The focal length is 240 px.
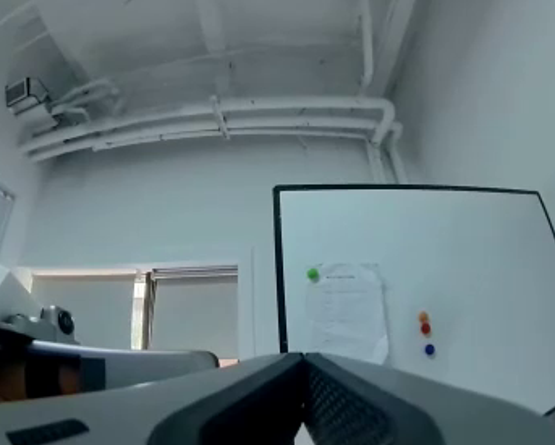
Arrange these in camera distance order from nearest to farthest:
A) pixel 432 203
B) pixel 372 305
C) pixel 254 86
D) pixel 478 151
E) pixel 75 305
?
pixel 372 305 → pixel 432 203 → pixel 478 151 → pixel 75 305 → pixel 254 86

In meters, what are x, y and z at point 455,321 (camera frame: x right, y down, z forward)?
(0.514, 0.284, 0.571)

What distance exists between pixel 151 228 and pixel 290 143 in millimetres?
1426

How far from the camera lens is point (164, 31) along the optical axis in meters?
1.856

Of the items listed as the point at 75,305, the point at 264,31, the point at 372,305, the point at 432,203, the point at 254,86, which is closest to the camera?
the point at 372,305

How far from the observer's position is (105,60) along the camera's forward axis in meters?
1.985

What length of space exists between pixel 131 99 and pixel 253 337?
8.581 ft

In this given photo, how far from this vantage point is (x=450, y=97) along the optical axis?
145.0cm

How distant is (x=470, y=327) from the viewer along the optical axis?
1.833 ft

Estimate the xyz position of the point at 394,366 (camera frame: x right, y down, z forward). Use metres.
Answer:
(0.297, 0.373, 0.529)

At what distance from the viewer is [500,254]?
0.656 meters

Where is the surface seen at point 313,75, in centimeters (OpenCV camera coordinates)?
(33.2, -147.6, 224.1)

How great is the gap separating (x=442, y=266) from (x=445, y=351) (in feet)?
0.844

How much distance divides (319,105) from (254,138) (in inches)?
28.23

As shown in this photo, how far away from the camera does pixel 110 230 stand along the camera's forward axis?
6.344 feet

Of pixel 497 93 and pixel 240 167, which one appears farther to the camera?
pixel 240 167

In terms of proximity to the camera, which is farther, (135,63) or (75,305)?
(135,63)

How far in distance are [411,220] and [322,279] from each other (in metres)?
0.356

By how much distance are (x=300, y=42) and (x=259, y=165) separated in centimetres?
123.1

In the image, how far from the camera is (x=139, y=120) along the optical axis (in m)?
1.805

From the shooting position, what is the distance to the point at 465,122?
132.8cm

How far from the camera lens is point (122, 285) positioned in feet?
6.037

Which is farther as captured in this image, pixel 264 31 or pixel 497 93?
pixel 264 31
